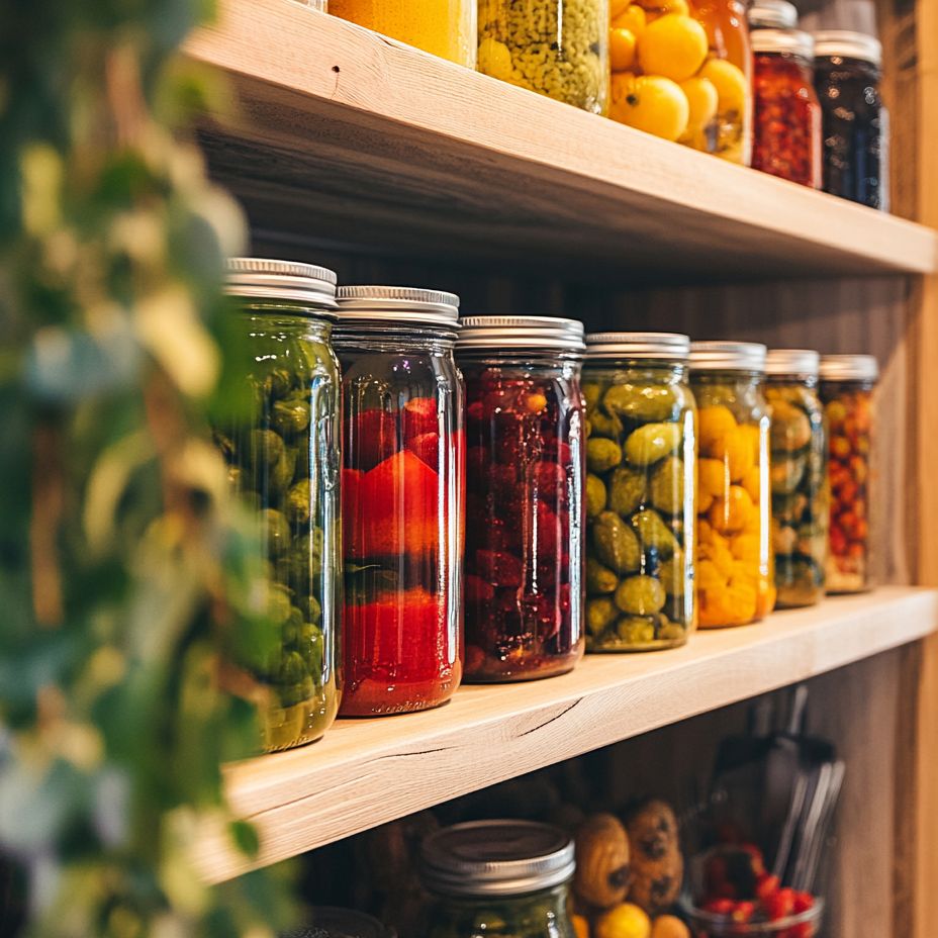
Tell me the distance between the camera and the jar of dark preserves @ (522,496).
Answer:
about 106.2 cm
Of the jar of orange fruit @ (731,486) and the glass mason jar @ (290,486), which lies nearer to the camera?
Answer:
the glass mason jar
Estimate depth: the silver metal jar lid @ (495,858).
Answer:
about 113.3 cm
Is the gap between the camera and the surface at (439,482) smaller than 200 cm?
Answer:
yes
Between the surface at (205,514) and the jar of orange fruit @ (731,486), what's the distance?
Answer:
about 67.5 cm
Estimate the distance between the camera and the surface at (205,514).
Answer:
about 61.4 cm
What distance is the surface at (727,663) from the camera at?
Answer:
about 114.0 cm
